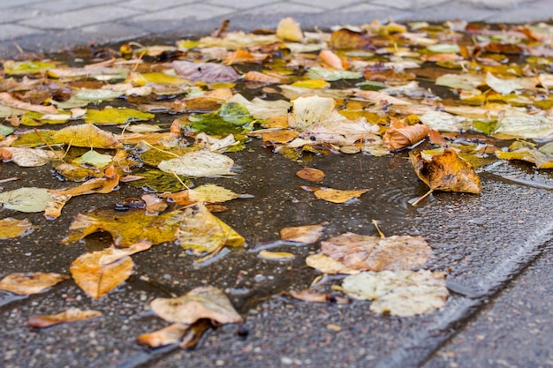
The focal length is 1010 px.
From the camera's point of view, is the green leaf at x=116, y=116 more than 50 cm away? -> Yes.
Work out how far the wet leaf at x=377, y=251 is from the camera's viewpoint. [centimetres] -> 56.5
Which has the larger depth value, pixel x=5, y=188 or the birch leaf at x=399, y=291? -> pixel x=5, y=188
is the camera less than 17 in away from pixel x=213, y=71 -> No.
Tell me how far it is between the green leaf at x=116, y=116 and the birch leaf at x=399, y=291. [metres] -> 0.335
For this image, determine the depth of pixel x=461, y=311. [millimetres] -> 519
